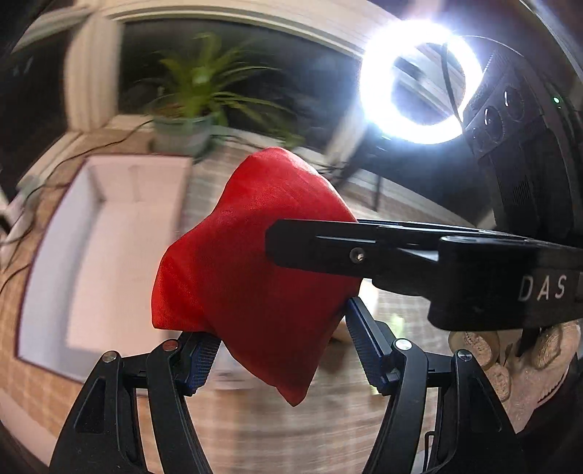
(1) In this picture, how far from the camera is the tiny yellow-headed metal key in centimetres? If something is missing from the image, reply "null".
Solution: null
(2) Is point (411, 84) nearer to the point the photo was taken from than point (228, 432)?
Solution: no
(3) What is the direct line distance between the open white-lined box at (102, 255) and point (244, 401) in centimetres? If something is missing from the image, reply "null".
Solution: ~28.4 centimetres
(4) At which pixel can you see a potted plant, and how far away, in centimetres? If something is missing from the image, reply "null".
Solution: (190, 120), 27.1 centimetres
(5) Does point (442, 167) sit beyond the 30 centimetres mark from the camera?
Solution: yes
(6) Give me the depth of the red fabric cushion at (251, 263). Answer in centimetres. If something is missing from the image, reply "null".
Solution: ~8.5 centimetres
